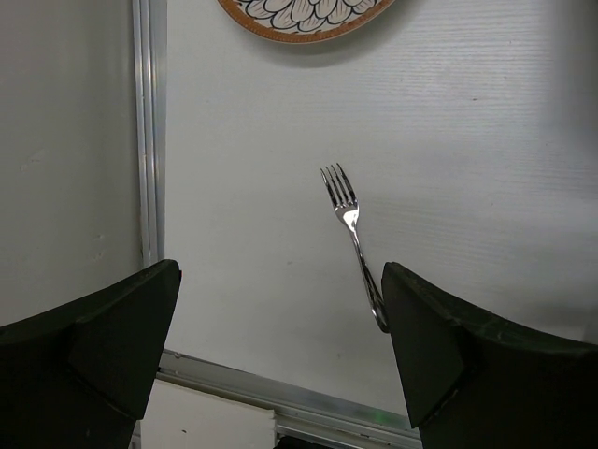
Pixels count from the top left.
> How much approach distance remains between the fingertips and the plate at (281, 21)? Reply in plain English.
To be level with the plate at (281, 21), the gripper must still advance 26.8 centimeters.
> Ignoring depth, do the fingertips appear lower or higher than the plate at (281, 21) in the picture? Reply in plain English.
The fingertips are lower in the picture.
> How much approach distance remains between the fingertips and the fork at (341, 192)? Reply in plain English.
To be level with the fork at (341, 192), the gripper must still advance 16.2 centimeters.
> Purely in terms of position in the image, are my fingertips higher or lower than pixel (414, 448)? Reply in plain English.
In the image, the fingertips appear higher than pixel (414, 448).
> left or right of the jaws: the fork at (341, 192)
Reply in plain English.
Relative to the end effector, the fork at (341, 192) falls on the right.
